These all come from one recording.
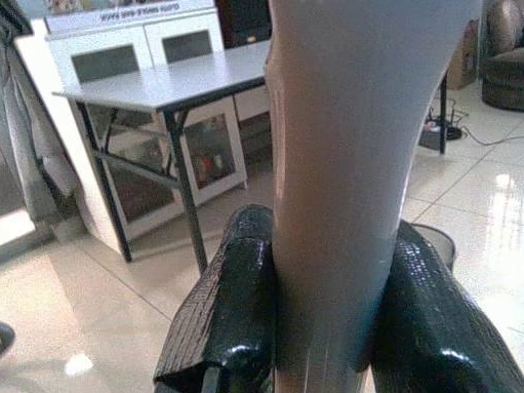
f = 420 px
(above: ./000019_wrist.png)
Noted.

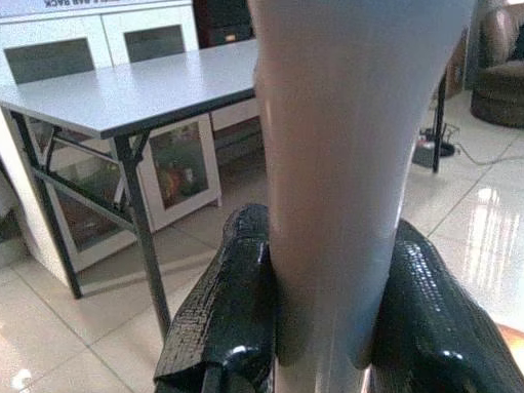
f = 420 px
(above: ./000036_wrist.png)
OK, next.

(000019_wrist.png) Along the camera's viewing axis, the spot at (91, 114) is 52 inches out.
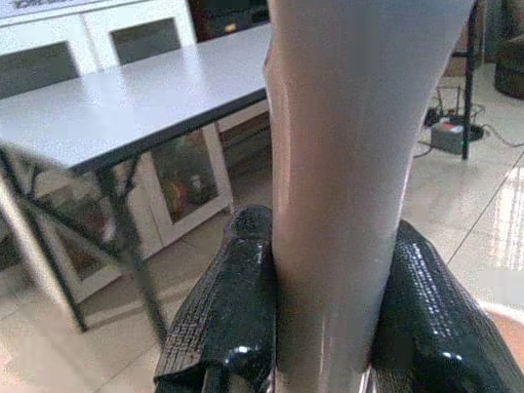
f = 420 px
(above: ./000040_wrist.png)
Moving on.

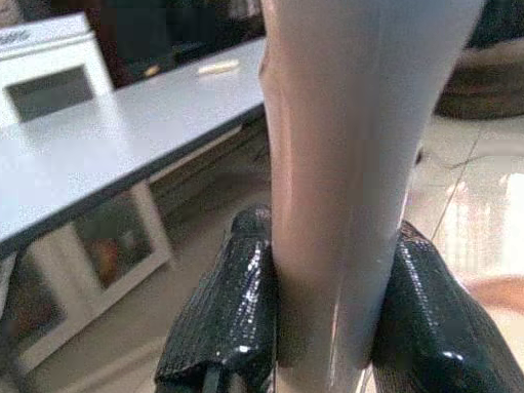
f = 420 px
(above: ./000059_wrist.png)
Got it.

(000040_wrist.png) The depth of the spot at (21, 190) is 38 inches.
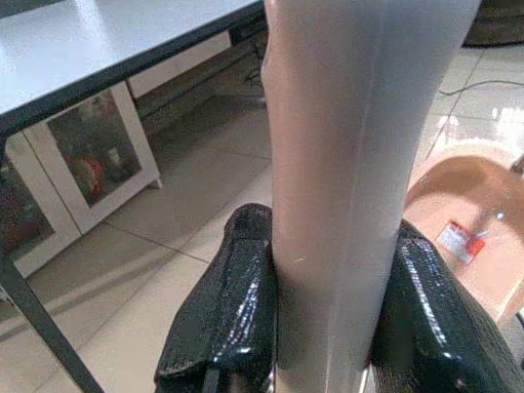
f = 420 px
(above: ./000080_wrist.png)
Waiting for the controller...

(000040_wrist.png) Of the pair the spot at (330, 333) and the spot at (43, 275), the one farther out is the spot at (43, 275).
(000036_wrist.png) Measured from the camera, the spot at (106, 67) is 47 inches away.
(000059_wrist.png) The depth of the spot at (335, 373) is 3 inches.
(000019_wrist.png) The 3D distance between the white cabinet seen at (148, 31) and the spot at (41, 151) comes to 22 inches.
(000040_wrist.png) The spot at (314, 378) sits 3 inches from the camera.
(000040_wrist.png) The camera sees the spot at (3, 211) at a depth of 45 inches.
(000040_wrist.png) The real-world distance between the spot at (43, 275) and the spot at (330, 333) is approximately 50 inches.
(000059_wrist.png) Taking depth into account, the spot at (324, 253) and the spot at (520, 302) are 22 inches apart.
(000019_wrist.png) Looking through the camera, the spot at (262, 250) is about 3 inches away.
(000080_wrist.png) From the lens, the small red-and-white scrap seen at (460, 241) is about 24 inches away.
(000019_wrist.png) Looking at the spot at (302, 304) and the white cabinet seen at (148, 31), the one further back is the white cabinet seen at (148, 31).
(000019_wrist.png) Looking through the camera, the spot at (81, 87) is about 49 inches away.
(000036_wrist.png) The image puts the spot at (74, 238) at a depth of 50 inches.
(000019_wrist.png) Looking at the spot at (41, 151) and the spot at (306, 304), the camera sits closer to the spot at (306, 304).
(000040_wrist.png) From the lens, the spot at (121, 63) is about 44 inches away.
